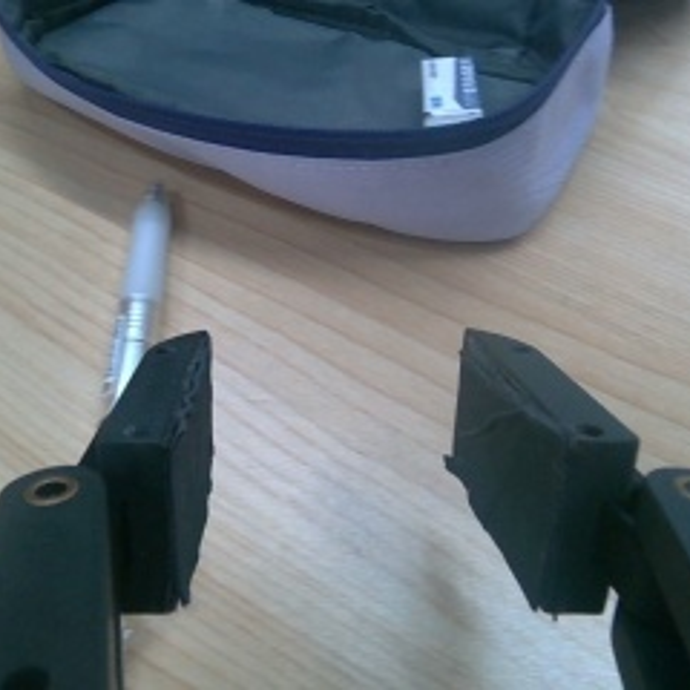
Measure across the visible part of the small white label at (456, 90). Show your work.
Physical size ≈ 1.6 cm
Edges: (425, 92), (476, 89)
Size in the image = √((476 - 425)² + (92 - 89)²) = 51 px
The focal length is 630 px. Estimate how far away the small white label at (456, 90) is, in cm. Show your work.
Distance = focal length · physical size / size in the image = 630 · 1.6 / 51 = 19.8 cm
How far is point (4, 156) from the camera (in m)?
0.231
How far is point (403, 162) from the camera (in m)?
0.151
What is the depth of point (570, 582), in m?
0.074
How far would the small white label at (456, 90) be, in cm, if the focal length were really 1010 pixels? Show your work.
Distance = focal length · physical size / size in the image = 1010 · 1.6 / 51 = 31.7 cm
